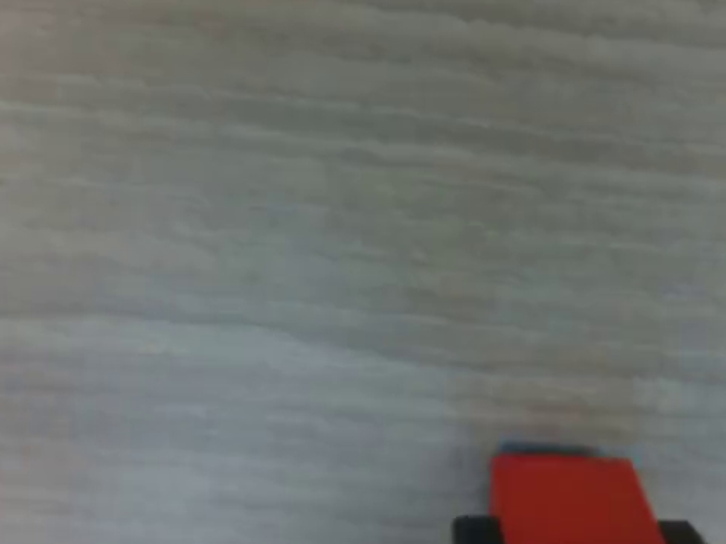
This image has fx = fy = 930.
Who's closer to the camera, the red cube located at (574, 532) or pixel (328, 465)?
The red cube located at (574, 532).
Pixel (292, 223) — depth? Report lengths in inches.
About 6.3in.
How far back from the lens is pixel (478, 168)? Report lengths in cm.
About 15.4cm.
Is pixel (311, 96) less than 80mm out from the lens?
No.
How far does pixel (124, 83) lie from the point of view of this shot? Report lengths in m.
About 0.153m.
